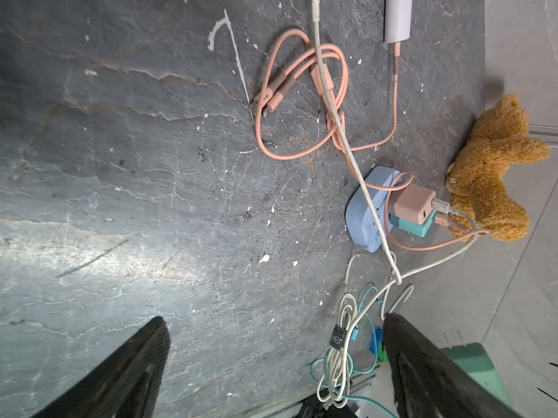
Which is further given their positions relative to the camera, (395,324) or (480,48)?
(480,48)

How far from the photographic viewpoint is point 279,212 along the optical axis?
236 millimetres

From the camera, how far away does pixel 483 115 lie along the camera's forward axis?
55.0 centimetres

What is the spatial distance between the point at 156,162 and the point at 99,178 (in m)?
0.031

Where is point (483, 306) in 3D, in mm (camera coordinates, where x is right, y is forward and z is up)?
(530, 621, -235)

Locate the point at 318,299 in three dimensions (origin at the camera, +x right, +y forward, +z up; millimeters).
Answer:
(57, 347, -123)

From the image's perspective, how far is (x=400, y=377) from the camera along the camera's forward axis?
8.5 cm

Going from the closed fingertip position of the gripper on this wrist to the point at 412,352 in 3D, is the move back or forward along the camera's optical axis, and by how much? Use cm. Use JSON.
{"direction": "back", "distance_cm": 1.9}

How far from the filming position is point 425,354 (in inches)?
2.85

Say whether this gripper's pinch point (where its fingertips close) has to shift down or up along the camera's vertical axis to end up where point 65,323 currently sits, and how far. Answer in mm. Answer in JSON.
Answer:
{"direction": "down", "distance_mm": 19}

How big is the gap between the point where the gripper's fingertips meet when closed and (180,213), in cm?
11.1

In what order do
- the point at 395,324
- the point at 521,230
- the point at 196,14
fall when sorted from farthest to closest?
1. the point at 521,230
2. the point at 196,14
3. the point at 395,324

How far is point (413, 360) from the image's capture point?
3.03 inches

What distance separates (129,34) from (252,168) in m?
0.109

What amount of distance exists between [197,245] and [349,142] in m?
0.199

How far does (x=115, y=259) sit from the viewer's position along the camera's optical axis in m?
0.152

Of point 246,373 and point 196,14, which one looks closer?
point 196,14

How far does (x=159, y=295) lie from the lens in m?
0.181

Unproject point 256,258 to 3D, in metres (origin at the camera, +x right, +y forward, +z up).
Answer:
(-0.022, 0.236, -0.046)

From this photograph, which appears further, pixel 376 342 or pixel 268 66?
pixel 376 342

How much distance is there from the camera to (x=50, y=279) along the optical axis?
0.133 m

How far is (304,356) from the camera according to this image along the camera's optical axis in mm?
377

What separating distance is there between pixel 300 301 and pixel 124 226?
9.17 inches

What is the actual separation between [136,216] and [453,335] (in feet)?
2.641

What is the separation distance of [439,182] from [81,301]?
0.648 m

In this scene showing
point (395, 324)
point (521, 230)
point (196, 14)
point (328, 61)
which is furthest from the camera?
point (521, 230)

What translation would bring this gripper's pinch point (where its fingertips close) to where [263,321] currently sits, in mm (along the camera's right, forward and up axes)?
(-18, 179, -75)
